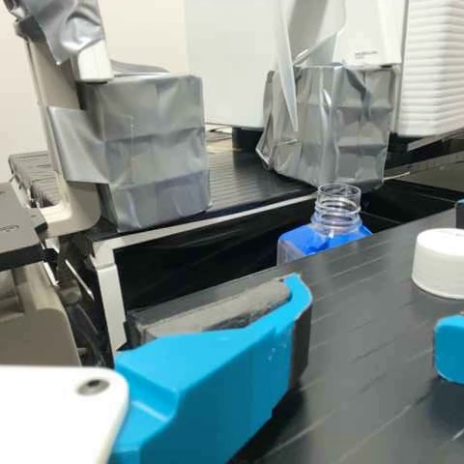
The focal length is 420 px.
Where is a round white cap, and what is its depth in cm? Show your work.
Position in the image: (454, 258)
Edges: (449, 296), (458, 230)
Size in the image = √((458 − 449)² + (296 − 230)²) = 67 px
Actual size ≈ 3.7 cm
Distance = focal length × actual size ÷ size in the image = 420 × 3.7 ÷ 67 = 23.2 cm
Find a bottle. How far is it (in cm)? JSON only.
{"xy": [336, 226], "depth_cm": 31.2}
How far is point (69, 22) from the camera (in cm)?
26.9
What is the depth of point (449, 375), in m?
0.162
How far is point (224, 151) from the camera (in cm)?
65.1
